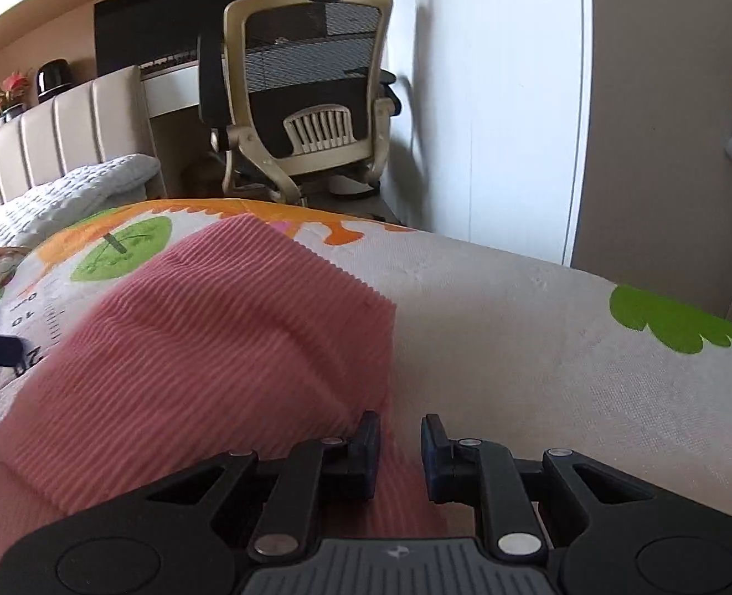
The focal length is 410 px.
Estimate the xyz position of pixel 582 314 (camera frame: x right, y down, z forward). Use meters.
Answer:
(0.120, 0.008, 0.206)

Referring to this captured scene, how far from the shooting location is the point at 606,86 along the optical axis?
43.3cm

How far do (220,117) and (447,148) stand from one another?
0.577 metres

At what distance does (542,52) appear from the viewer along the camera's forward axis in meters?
0.506

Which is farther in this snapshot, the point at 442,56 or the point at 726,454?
the point at 442,56

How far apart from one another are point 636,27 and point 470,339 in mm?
542

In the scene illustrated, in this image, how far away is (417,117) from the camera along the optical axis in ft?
3.915

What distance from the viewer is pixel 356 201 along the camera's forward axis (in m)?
1.737

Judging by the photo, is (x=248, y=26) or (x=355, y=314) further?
(x=248, y=26)

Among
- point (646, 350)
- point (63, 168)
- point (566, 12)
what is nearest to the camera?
point (646, 350)

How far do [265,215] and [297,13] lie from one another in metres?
0.770

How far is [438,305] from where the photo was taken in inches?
8.99

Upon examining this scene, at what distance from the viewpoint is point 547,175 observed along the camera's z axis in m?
0.591

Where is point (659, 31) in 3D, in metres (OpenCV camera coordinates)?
(0.411, -0.401, 0.386)

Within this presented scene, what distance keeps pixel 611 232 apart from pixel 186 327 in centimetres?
62.4

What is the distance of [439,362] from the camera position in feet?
0.634

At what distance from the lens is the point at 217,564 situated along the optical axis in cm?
4.8

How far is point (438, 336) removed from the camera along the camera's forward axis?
20.7 cm

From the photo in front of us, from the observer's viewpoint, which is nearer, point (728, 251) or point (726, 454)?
point (726, 454)

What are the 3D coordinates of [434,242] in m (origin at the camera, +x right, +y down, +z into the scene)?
(0.048, -0.039, 0.288)

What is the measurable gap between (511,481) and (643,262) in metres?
0.700

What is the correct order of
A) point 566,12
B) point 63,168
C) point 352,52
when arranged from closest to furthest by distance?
point 566,12, point 352,52, point 63,168

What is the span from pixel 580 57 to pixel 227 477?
1.955 feet
